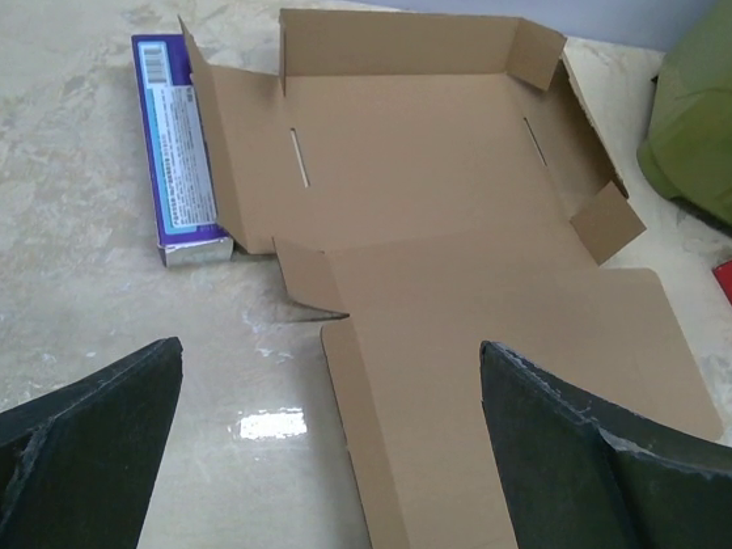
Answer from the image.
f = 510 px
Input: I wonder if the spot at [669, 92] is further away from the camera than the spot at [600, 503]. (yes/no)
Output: yes
